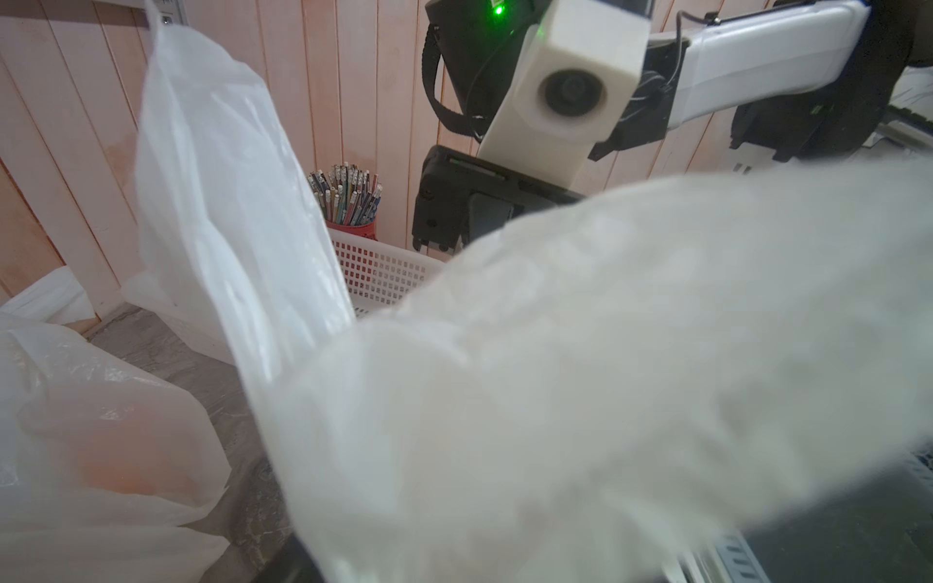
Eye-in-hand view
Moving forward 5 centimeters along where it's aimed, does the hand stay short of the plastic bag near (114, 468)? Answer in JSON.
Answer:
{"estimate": true}
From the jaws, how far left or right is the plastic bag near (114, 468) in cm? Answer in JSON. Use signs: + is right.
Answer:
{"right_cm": -25}
